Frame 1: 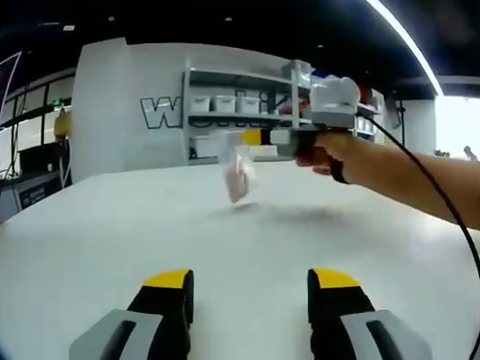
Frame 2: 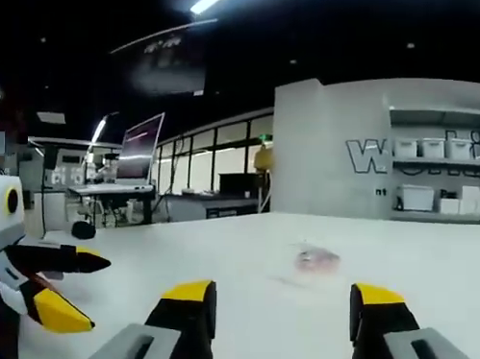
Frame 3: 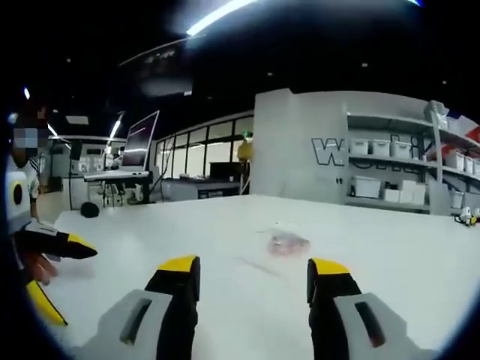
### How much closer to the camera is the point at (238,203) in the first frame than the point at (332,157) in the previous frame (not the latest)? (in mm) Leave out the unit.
2215

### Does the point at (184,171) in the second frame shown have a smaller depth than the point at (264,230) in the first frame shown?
No.

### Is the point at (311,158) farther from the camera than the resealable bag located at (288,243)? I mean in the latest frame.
Yes.

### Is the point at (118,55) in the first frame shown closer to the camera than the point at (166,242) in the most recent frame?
No.

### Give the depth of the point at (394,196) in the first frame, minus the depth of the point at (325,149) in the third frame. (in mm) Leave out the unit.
-2210

